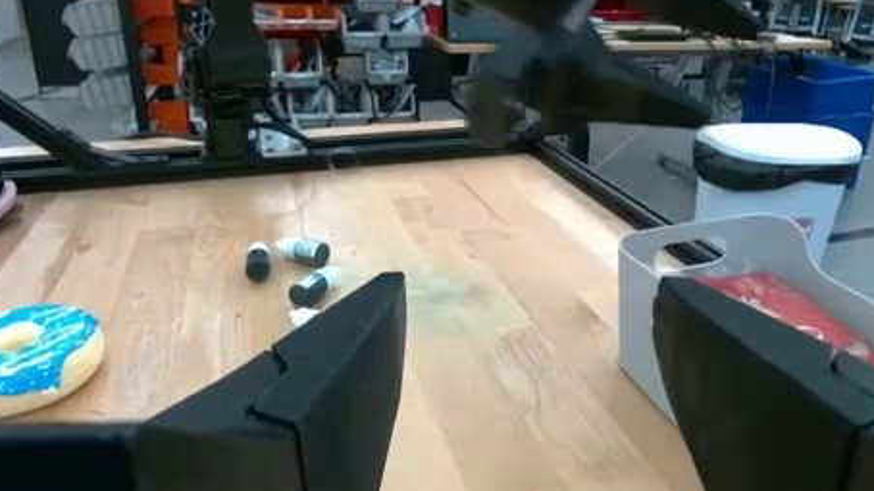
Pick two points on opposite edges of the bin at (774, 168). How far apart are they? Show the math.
Physical size ~ 41.8 cm
Edge pixels: (694, 150), (840, 199)
Apparent size = sqrt((840 - 694)**2 + (199 - 150)**2) = 154 px
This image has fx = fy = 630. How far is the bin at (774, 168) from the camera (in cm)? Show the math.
Distance from the camera = focal length * physical size / apparent size = 630 * 41.8 / 154 = 171.0 cm
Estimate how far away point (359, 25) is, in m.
2.164
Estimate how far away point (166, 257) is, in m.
0.512
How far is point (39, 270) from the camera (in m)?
0.486
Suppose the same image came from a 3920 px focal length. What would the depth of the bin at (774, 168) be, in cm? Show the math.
Distance from the camera = focal length * physical size / apparent size = 3920 * 41.8 / 154 = 1064.0 cm
